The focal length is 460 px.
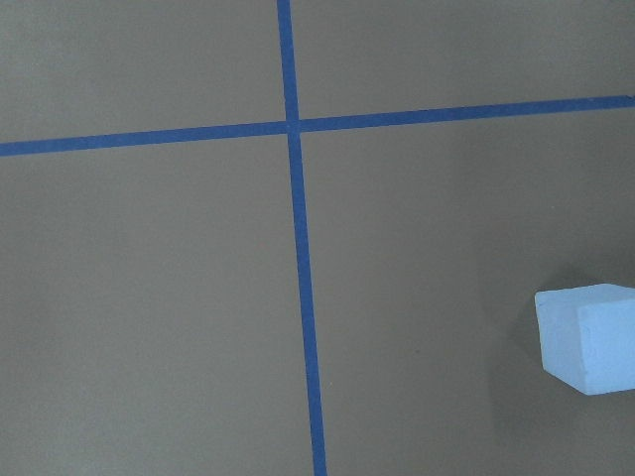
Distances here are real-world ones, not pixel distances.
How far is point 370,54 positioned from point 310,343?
0.771 ft

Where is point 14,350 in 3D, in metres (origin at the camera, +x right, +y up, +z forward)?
(-0.241, -0.088, 0.365)

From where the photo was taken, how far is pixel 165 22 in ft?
1.19

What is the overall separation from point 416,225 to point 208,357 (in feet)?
0.64

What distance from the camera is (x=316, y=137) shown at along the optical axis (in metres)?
0.36

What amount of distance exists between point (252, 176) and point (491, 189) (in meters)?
0.19

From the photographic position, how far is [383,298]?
36.8cm

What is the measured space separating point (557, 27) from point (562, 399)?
299 millimetres

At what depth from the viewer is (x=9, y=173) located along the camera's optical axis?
0.36 meters

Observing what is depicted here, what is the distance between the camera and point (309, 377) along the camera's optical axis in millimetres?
369

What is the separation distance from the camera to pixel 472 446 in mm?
372

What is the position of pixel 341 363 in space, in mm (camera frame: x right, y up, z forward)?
(19, -99, 369)

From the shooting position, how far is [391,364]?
1.212 ft

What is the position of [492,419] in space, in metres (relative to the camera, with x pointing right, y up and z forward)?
(0.141, -0.145, 0.371)

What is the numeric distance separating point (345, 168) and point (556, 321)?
19.3 centimetres

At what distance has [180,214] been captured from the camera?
365 millimetres

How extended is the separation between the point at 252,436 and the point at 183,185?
20.8 cm

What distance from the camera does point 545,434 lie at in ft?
1.22
